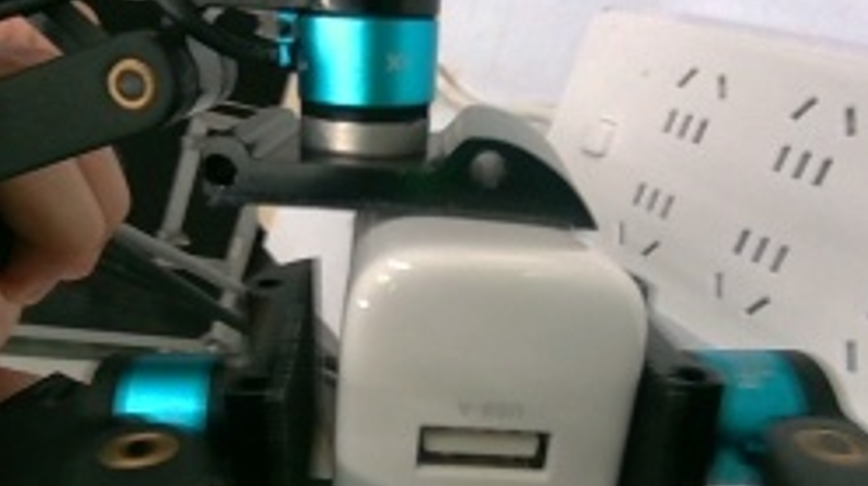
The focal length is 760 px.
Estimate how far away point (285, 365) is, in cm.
10.2
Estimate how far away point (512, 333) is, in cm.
8.9
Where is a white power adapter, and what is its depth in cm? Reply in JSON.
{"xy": [491, 337], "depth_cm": 8.8}
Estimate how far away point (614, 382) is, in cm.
9.3
